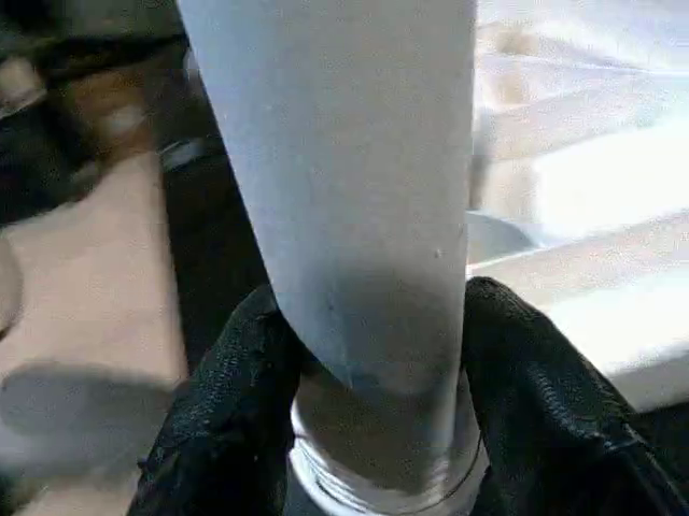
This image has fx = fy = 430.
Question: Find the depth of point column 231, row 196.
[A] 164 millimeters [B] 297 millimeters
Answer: [B]

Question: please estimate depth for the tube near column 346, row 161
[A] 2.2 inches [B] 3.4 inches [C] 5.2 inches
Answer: [A]

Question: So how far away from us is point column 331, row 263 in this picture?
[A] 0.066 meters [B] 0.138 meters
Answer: [A]

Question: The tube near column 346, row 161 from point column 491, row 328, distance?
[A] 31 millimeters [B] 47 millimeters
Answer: [B]

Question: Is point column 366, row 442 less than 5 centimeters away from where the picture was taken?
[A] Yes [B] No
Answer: [B]

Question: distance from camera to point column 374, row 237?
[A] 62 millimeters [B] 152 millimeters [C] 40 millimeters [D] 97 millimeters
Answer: [A]

